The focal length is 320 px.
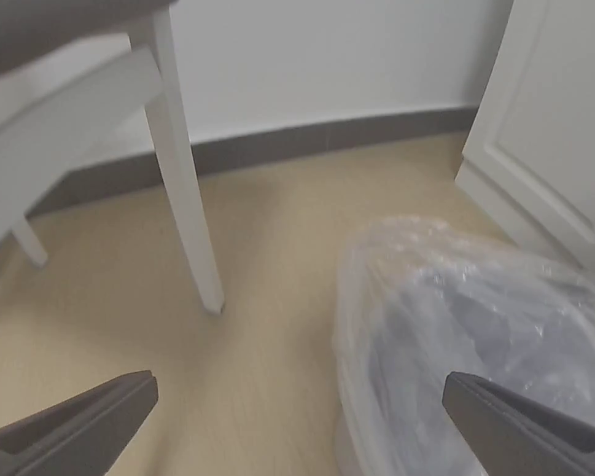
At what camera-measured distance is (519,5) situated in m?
0.406

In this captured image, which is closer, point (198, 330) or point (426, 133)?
point (198, 330)

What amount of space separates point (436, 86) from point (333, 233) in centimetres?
53.1

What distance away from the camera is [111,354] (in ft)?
1.374

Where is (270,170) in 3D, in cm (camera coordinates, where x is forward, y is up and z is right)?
(73.5, 15.9, -6.4)

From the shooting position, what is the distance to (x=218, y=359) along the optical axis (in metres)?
0.432

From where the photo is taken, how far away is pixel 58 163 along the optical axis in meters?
0.138

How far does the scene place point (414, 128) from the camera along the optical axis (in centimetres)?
84.0

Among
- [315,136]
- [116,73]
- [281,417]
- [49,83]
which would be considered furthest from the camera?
[315,136]

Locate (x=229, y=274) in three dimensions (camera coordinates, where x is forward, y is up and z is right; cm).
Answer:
(53.4, -6.2, -11.5)

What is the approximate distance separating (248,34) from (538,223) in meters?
0.669

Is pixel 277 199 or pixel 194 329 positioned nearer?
pixel 194 329

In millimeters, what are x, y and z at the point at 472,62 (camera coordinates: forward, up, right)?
(740, 483, 490)

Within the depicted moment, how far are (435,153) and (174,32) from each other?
71.7cm

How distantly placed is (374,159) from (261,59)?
0.379 metres

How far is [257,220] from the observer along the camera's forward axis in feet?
2.044

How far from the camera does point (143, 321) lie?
0.462m

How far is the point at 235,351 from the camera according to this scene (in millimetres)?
442

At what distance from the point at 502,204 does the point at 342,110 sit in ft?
1.399

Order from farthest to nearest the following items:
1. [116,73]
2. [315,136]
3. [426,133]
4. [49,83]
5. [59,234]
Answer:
1. [426,133]
2. [315,136]
3. [59,234]
4. [49,83]
5. [116,73]

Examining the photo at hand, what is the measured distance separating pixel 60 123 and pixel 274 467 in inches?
15.91

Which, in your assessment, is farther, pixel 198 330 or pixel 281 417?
pixel 198 330

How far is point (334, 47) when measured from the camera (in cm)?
59.7
